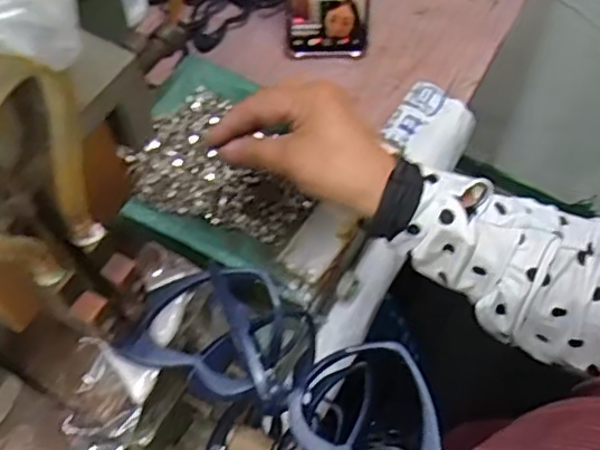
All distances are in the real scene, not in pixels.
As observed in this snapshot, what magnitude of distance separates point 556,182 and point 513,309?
0.988m

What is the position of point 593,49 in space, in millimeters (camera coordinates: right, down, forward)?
(422, -252, 927)

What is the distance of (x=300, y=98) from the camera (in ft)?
1.257

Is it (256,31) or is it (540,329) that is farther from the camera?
(256,31)

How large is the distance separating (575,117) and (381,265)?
0.764 meters

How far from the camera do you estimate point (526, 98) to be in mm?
1095

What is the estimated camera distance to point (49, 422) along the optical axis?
0.272 meters

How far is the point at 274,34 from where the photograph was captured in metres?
0.636

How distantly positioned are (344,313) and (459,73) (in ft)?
0.935

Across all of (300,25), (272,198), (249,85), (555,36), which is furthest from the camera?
(555,36)

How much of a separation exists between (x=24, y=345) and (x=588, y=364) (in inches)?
13.20

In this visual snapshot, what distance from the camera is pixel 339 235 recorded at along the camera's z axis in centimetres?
44.9

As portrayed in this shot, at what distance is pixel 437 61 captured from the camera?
2.080 ft

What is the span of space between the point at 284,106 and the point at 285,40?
0.252m

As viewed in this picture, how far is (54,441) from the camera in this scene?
0.888 feet

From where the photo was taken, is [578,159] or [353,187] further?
[578,159]

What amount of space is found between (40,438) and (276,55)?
43.5 cm

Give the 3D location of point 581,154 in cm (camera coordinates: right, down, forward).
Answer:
(51.6, -12.9, 118.4)

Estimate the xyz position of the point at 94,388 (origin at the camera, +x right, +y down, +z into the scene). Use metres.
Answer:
(-0.087, 0.069, 0.279)

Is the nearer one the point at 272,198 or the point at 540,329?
the point at 540,329

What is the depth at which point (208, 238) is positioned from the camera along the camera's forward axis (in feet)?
1.465

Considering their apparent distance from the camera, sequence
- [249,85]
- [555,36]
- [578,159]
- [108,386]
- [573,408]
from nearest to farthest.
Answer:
[108,386] < [573,408] < [249,85] < [555,36] < [578,159]

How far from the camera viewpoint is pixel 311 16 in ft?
1.984
